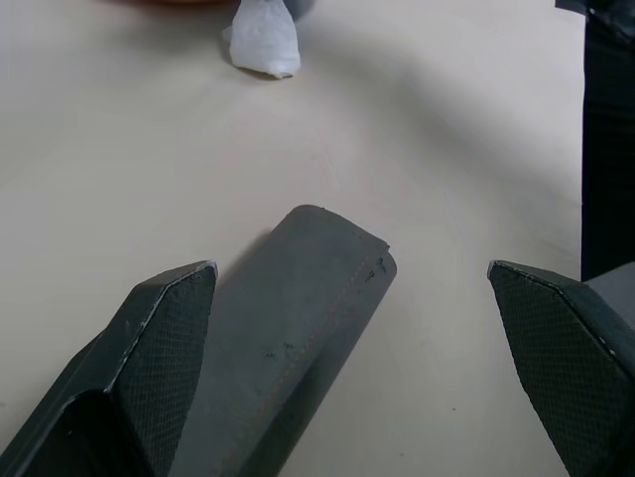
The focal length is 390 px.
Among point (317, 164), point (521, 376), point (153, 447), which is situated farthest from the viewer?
point (317, 164)

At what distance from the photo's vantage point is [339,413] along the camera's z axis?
0.465 ft

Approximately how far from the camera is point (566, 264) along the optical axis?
19.6 cm

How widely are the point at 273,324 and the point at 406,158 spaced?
5.65 inches

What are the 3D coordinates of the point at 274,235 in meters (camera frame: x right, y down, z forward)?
(-0.017, -0.002, 0.161)

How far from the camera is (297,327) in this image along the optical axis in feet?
0.423

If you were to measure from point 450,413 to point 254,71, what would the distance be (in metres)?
0.241

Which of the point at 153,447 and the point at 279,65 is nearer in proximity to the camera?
the point at 153,447

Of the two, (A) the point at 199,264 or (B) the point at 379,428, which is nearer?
(A) the point at 199,264

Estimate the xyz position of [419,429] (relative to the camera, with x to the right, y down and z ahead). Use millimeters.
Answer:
(36, 68, 138)

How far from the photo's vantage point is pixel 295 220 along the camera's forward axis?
6.41 inches

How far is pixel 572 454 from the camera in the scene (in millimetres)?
68

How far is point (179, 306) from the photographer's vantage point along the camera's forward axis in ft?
0.254

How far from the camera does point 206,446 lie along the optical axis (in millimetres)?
103

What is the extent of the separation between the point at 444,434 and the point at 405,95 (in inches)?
8.40

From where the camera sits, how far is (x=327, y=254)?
0.487ft

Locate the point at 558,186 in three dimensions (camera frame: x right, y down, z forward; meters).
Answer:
(0.145, -0.031, 0.232)

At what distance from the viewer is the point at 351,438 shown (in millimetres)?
136

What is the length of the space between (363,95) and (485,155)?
0.088m

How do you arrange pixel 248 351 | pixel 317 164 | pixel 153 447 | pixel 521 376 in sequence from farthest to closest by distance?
pixel 317 164 > pixel 248 351 > pixel 521 376 > pixel 153 447

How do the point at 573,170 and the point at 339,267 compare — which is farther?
the point at 573,170

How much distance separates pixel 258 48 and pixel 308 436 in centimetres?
24.0

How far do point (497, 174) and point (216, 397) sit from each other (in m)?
0.200
